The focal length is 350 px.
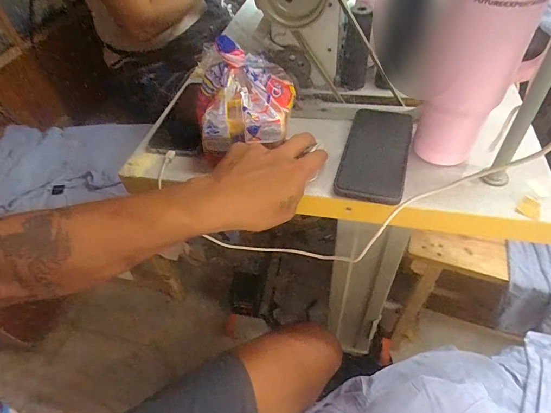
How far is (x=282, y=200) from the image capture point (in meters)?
0.354

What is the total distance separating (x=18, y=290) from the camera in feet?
1.057

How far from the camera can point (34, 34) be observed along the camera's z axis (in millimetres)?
788

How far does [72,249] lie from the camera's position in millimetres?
310

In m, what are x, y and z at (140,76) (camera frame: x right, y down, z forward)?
(-0.312, -0.301, 0.811)

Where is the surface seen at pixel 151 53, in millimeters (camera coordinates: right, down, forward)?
(-280, -346, 793)

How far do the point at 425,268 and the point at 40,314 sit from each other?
109.3 cm

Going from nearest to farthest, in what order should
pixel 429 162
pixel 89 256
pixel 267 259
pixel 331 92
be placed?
pixel 89 256 < pixel 429 162 < pixel 331 92 < pixel 267 259

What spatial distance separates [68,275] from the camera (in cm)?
32.8

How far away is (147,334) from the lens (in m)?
1.067

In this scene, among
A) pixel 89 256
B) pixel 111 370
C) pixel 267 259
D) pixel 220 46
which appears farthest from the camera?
pixel 267 259

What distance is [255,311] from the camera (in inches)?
41.02

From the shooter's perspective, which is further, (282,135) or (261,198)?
(282,135)

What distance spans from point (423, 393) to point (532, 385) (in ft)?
0.485

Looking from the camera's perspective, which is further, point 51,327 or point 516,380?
point 51,327

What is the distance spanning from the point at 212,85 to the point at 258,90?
5.9 cm

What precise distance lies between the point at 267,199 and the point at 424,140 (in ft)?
0.733

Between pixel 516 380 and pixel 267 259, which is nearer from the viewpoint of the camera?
pixel 516 380

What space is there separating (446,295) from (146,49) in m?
0.969

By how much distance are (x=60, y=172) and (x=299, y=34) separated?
0.621m

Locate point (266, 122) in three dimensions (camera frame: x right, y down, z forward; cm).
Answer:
(-1.0, -9.7, 40.5)

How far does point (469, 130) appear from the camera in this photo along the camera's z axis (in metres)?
0.403

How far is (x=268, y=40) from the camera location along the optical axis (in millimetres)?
537
